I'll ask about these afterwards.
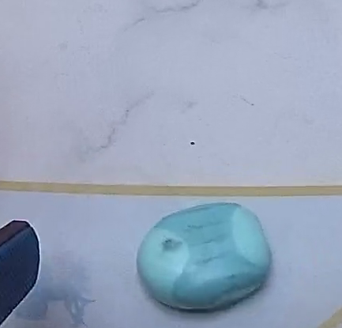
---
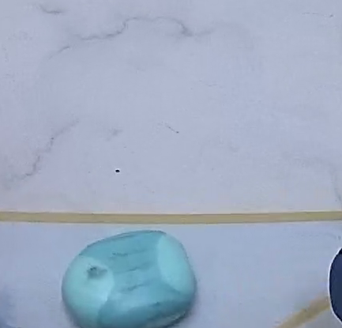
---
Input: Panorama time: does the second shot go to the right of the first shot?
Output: Yes.
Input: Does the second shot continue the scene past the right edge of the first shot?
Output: Yes.
